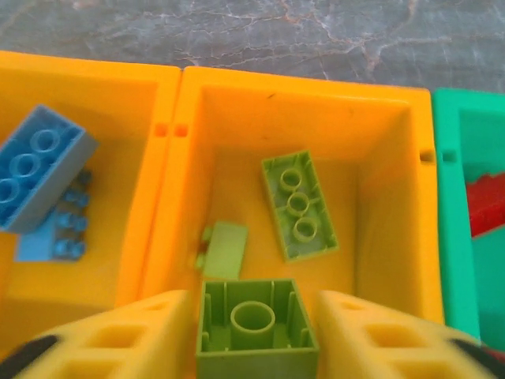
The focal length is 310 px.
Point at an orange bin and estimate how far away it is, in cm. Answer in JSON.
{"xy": [367, 134], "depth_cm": 17.3}
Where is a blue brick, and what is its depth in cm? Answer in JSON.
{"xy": [48, 150], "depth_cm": 16.2}
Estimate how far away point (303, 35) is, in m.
0.248
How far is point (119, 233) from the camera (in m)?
0.204
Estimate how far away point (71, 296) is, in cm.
19.4
